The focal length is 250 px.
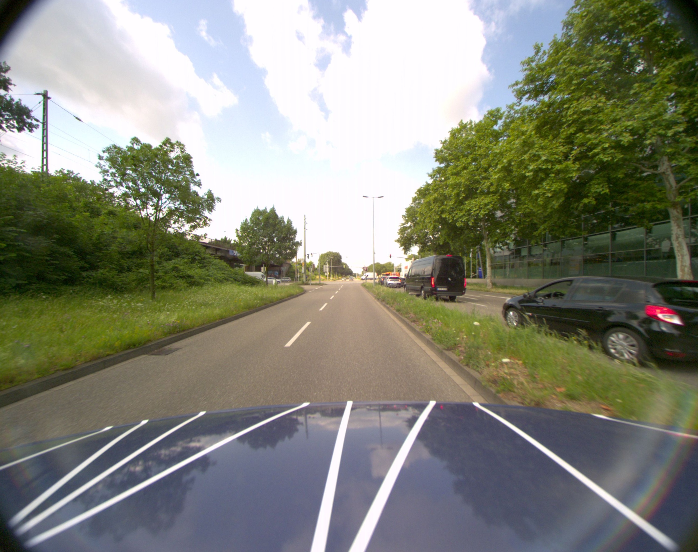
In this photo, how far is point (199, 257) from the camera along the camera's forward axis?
23.8 m

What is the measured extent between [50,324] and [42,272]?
568 cm

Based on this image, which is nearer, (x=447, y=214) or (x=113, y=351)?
(x=113, y=351)

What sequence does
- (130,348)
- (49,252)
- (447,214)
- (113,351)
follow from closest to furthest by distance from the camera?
(113,351), (130,348), (49,252), (447,214)

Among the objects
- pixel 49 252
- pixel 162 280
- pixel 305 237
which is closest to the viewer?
pixel 49 252

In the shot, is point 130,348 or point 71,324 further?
point 71,324

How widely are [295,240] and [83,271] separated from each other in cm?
1623

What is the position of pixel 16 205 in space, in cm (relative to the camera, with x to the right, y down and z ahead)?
(-1293, -284, 948)

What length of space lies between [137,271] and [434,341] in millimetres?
17039

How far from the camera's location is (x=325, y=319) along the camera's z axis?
9.78 m

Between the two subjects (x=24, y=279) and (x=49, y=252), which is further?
(x=49, y=252)

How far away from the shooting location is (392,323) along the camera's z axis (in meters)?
9.04

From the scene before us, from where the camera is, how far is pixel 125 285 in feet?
39.2

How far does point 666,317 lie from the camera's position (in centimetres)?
346

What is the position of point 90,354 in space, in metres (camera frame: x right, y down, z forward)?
(-4.77, 1.40, 4.50)

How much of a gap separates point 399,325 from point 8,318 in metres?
11.4

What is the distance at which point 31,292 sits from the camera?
8737mm

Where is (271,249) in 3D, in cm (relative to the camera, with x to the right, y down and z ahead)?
(-775, -288, 2391)

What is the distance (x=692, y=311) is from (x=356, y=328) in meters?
6.71

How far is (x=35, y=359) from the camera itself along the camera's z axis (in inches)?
180

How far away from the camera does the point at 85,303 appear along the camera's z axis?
847 centimetres

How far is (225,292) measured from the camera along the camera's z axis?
16.8 meters

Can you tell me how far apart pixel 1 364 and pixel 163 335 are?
2495mm
